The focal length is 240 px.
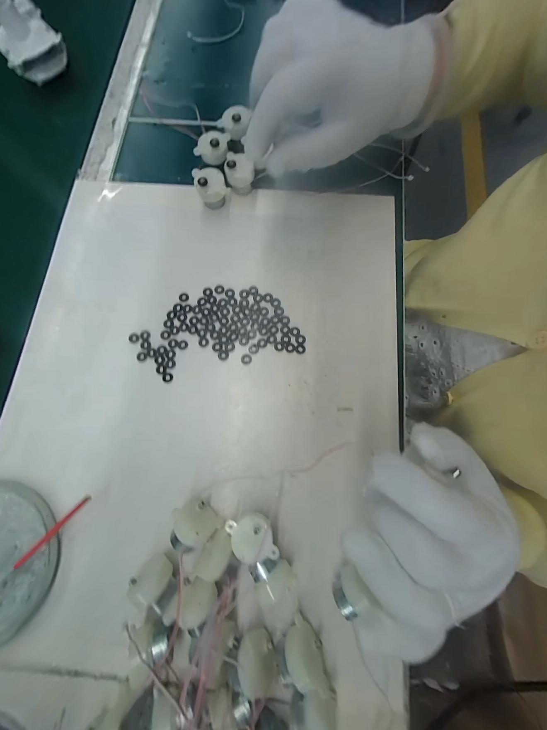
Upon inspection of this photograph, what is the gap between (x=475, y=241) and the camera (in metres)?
0.201

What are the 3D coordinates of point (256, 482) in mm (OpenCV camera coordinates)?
(-16, 108, 223)

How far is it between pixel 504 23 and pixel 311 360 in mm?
331

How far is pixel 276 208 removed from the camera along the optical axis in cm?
28.1

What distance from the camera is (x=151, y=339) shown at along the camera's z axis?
0.251 meters

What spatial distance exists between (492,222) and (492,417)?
0.508 feet

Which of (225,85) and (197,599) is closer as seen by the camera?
(197,599)

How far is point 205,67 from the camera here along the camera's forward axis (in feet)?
1.077

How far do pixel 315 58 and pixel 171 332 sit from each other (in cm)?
23.9

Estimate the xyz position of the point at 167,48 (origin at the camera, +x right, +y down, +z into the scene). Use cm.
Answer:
(-14.6, -43.4, 33.1)

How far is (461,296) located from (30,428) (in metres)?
0.411

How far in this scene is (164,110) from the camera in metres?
0.306

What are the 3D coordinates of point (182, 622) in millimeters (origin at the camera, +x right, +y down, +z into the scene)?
(-66, 187, 175)

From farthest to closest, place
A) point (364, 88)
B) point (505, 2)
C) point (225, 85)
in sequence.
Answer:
point (225, 85), point (505, 2), point (364, 88)

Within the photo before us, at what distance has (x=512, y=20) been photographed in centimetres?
20.6

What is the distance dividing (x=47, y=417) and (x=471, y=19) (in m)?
0.516

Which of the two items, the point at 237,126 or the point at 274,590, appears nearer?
the point at 274,590

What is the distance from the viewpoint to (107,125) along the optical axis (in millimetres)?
310

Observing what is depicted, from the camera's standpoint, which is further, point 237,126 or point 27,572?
point 237,126

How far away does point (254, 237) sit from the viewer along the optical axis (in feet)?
0.896

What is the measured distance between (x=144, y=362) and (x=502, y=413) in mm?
317

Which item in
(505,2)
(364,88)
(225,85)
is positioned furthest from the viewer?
(225,85)

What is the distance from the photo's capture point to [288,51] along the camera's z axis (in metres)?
0.168
